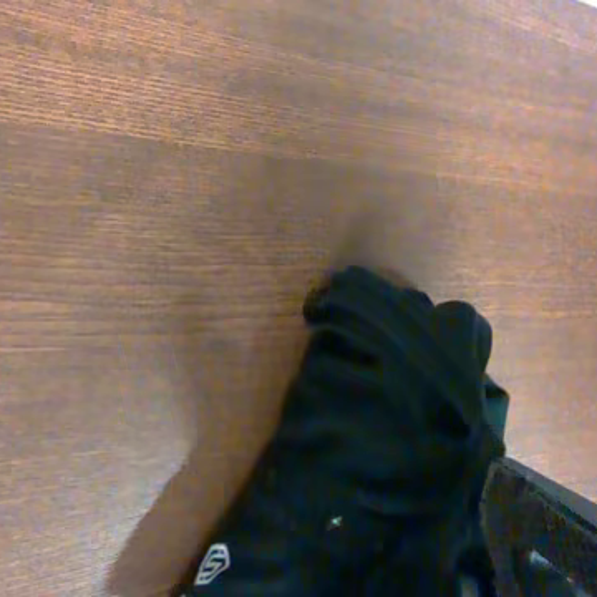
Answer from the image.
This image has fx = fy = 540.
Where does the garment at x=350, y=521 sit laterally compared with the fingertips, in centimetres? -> 7.0 cm to the right.
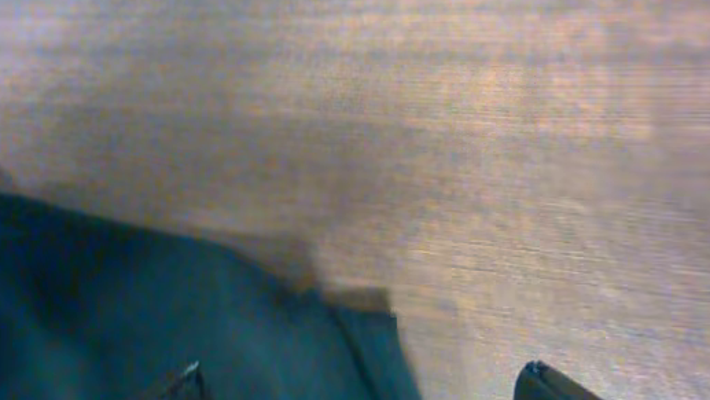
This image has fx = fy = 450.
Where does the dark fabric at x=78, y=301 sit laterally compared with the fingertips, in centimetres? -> 14.7 cm to the left.
